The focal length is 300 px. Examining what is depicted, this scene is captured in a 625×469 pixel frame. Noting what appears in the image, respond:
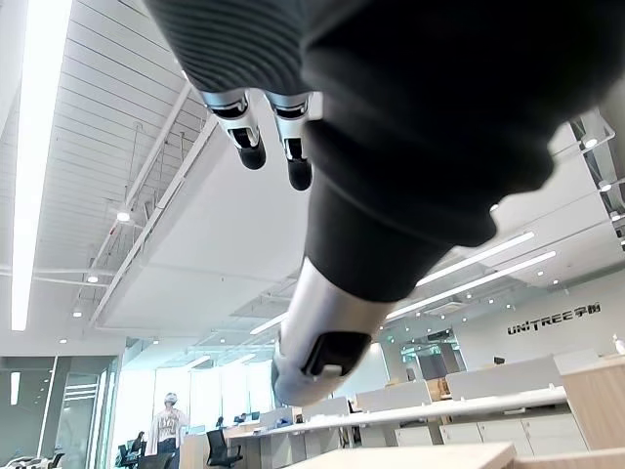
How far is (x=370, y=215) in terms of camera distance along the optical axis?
6.3cm

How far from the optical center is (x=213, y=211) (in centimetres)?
232.7

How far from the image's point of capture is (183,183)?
216.8 cm

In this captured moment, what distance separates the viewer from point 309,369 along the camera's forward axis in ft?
0.298

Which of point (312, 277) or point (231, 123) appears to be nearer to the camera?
point (312, 277)

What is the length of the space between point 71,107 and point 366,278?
2381 millimetres

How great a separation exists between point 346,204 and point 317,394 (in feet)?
0.257

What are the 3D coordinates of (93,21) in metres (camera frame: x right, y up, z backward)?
(-1.067, 1.078, -1.434)

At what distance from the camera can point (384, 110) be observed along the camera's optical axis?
0.177 ft

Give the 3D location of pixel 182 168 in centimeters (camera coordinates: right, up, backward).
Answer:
(-89.3, 53.6, -199.2)

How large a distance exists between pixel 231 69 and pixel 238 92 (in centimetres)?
1.8

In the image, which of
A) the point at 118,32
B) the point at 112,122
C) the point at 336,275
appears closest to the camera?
the point at 336,275

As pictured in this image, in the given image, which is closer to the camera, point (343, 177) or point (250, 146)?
point (343, 177)

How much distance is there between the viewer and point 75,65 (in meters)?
1.586

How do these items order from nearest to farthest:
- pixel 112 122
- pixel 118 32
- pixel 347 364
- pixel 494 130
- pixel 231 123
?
pixel 494 130 → pixel 347 364 → pixel 231 123 → pixel 118 32 → pixel 112 122

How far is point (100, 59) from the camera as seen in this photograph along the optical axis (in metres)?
1.580

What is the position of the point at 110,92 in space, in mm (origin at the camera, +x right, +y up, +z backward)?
(-1176, 893, -1730)

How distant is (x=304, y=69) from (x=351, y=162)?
0.022 meters

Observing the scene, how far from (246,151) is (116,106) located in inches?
85.00

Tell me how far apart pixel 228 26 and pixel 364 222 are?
51 millimetres

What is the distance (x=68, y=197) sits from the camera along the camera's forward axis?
2342 mm

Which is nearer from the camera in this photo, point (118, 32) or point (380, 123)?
point (380, 123)

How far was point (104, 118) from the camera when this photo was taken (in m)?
1.856
